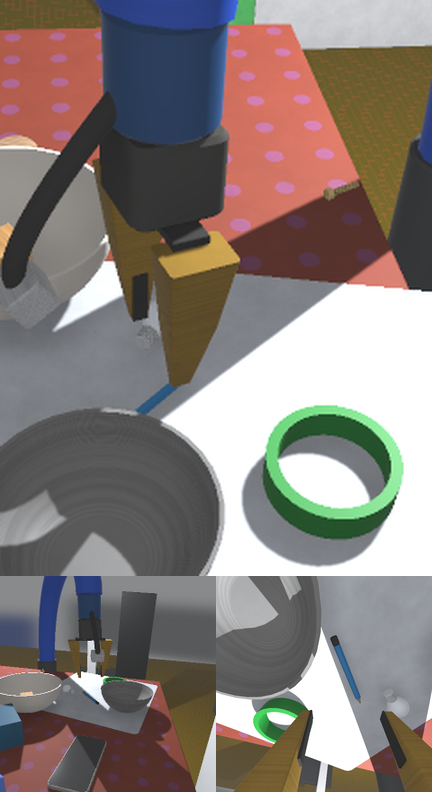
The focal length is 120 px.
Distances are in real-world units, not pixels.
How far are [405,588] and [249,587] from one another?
15.1 cm

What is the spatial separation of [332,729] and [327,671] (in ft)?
0.394

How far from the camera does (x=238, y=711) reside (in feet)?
0.752

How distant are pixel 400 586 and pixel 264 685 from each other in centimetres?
16.6

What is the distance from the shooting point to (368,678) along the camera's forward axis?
0.155m

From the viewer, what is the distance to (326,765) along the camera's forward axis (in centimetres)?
161.6

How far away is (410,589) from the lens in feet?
0.334

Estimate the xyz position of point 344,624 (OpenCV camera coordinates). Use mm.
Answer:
(24, -65, 127)

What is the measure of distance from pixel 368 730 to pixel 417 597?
7.84 inches

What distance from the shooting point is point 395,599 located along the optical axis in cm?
10.8

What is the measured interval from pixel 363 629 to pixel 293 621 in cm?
7.7

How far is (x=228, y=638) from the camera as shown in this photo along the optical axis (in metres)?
0.145

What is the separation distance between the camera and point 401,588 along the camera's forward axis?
103mm

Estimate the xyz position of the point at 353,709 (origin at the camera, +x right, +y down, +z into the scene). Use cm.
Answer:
(5.0, 4.3, 18.7)

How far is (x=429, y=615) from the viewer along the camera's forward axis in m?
0.109

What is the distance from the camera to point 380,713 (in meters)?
0.183

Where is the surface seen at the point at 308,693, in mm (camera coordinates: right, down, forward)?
(-23, 16, 184)
